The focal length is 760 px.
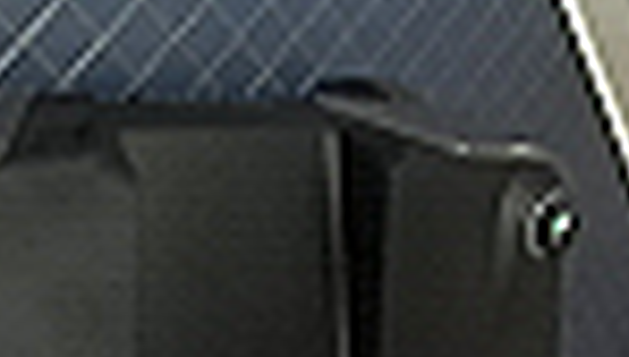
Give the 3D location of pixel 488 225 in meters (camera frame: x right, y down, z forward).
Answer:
(0.128, 0.035, 0.592)

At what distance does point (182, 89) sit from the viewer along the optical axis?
2.324ft

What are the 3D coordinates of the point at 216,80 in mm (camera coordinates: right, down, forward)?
(-96, -95, 734)

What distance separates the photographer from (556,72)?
1.127m

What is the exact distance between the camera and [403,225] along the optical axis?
533 millimetres

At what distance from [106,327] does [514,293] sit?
36.2cm

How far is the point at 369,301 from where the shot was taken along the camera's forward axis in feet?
1.788

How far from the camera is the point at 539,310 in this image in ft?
2.148

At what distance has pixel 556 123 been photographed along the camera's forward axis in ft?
3.805

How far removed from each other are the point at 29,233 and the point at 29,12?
12.19 inches

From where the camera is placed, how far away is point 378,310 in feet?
1.776

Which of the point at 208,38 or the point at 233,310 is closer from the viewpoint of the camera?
the point at 233,310

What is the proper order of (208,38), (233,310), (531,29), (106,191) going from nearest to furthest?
(106,191), (233,310), (208,38), (531,29)

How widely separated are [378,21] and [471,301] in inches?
15.06

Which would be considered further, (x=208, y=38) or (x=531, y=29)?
(x=531, y=29)

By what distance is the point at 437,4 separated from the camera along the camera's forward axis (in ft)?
3.029

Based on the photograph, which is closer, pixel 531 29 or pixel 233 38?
pixel 233 38

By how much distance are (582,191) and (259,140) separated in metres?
0.867

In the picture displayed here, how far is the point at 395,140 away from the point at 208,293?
0.169m

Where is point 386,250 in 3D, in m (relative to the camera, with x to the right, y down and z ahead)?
(0.048, 0.049, 0.532)

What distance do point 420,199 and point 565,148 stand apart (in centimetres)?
71.3

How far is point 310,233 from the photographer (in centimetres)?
53.9

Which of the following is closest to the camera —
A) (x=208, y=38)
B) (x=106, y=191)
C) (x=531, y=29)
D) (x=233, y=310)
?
(x=106, y=191)
